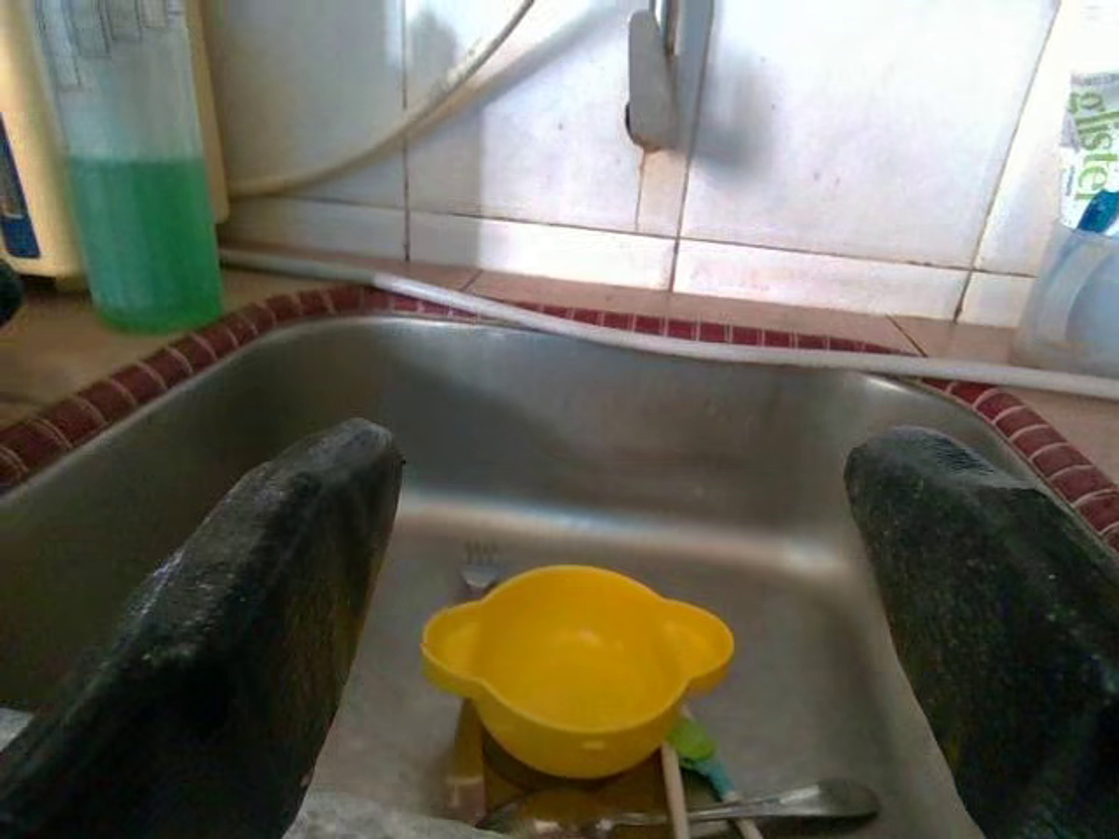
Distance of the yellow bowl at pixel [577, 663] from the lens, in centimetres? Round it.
That's 35 cm.
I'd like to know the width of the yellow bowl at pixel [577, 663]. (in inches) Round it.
It measures about 4 in.
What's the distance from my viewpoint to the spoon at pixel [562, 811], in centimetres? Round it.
I'd say 30 cm.
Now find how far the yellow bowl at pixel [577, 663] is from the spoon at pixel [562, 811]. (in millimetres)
Close to 69 mm.
